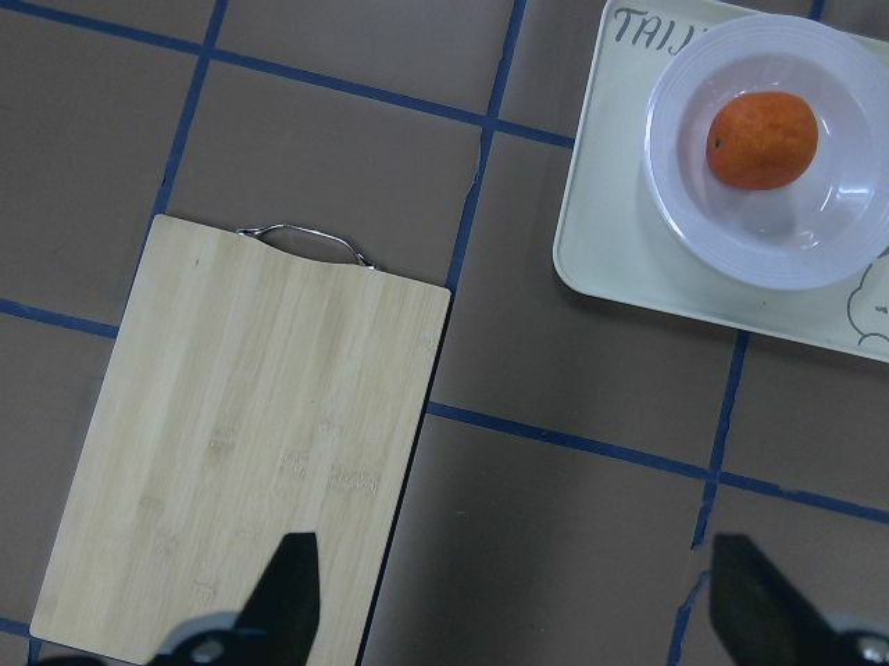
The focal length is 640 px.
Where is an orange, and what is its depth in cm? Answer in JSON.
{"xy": [759, 140], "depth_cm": 48.2}
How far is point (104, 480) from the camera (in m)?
0.492
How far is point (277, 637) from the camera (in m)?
0.116
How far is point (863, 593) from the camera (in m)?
0.512
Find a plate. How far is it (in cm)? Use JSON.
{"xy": [820, 243], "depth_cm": 53.4}
